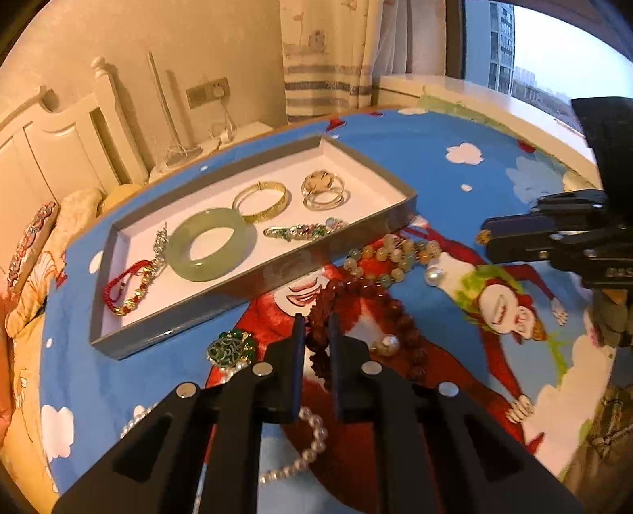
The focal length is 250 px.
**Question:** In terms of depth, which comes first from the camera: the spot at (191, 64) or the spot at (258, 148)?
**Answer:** The spot at (258, 148).

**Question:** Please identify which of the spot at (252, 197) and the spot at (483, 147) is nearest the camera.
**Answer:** The spot at (252, 197).

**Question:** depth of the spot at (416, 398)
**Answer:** Roughly 0.068 meters.

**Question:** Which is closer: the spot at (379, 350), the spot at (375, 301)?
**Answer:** The spot at (379, 350).

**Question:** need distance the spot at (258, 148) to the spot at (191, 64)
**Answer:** Roughly 0.769 meters.

